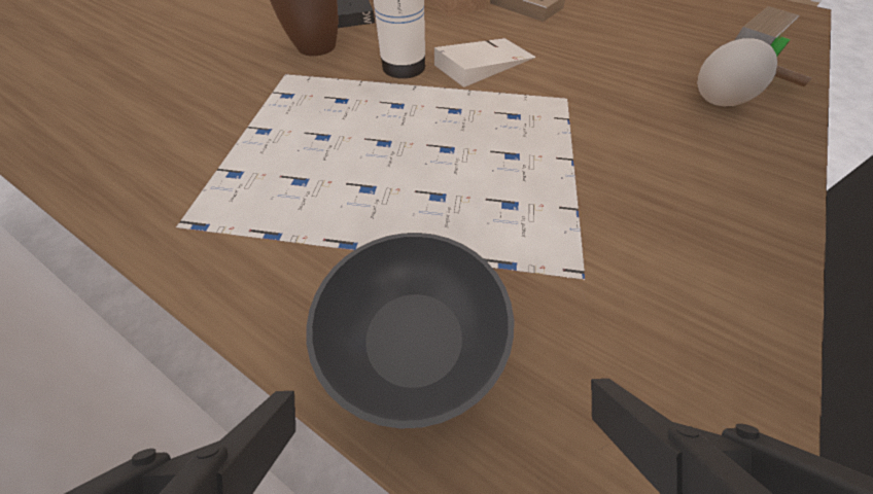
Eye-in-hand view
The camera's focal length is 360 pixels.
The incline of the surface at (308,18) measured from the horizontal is 83 deg.
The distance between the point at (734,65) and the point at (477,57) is 23 cm.
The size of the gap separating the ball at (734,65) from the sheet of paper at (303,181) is 12 cm.
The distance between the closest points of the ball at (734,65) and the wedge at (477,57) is 16 cm.
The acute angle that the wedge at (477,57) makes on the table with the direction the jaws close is 33 deg.
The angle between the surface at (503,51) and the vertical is 80 deg.
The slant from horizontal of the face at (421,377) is 0 deg.
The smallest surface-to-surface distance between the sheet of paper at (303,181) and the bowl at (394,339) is 2 cm.
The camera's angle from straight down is 35 deg.
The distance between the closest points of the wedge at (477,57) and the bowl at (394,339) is 22 cm.
